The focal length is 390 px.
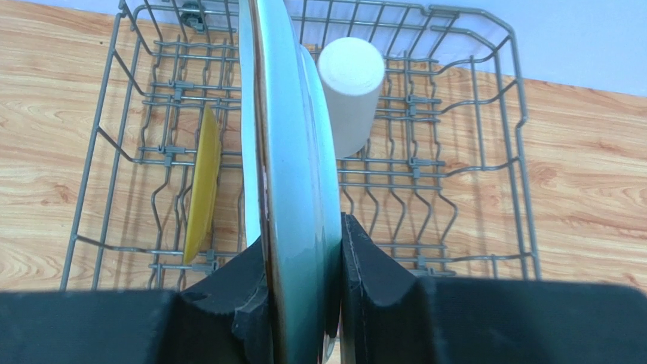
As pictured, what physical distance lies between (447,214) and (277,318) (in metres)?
0.413

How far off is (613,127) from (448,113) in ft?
0.789

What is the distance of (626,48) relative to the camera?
47.6cm

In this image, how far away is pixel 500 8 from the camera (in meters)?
0.433

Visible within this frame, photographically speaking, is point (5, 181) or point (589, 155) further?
point (589, 155)

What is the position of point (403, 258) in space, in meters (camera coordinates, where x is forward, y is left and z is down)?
(0.440, -0.091, 0.087)

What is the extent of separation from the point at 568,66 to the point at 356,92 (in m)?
0.357

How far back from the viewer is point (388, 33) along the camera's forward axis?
48.1cm

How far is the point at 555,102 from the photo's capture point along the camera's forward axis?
0.539 m

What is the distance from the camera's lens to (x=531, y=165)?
504 mm

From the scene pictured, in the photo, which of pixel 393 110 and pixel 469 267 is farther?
pixel 393 110

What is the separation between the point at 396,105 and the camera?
50.1 centimetres

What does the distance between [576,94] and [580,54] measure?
0.074m

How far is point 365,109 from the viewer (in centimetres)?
36.3

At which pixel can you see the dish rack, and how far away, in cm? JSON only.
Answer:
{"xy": [493, 20], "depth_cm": 44.0}

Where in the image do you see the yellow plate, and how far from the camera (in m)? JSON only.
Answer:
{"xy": [203, 180], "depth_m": 0.304}

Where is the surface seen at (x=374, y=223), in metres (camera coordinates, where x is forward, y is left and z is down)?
(0.449, -0.059, 0.048)

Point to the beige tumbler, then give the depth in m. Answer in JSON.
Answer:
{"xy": [350, 91], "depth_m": 0.334}

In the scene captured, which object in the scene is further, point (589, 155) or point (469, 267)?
point (589, 155)

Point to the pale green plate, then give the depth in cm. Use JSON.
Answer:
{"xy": [291, 145], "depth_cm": 9.4}

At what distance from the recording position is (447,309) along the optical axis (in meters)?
0.037
